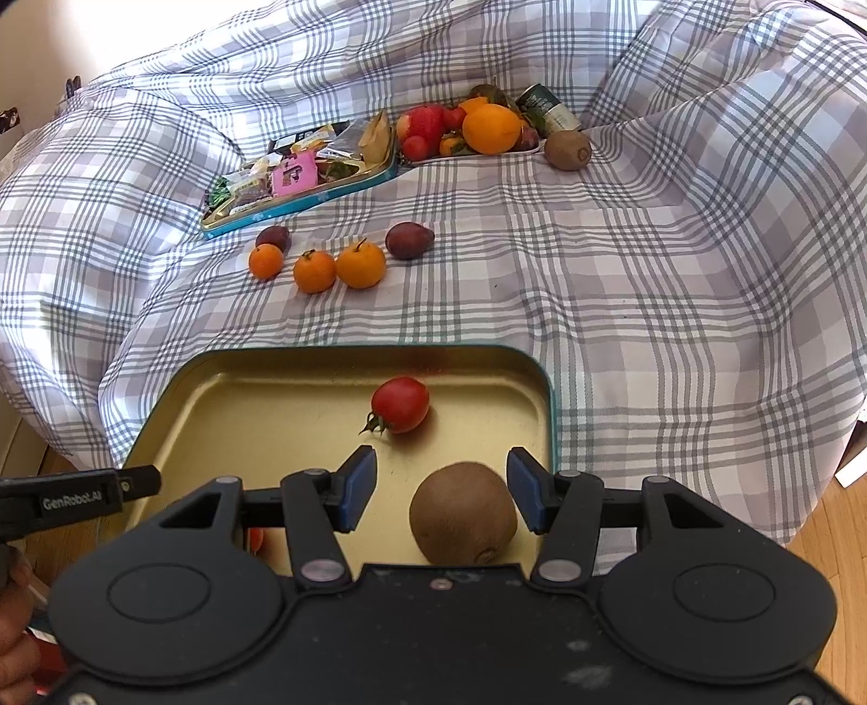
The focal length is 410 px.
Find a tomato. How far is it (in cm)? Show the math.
Position in the image: (400, 404)
Edge pixels: (370, 404), (429, 405)
Span in the image = sqrt((429 - 370)^2 + (405 - 404)^2) = 59 px
Real span ≈ 3.7 cm
Depth = focal length * real span / span in the image = 410 * 3.7 / 59 = 25.7 cm
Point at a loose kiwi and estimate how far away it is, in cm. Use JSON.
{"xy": [567, 150], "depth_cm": 41.2}
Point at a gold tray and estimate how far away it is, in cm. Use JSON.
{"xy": [260, 401], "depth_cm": 30.0}
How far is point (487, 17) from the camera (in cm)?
42.2
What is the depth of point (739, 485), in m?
0.228
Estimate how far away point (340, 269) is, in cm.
35.0
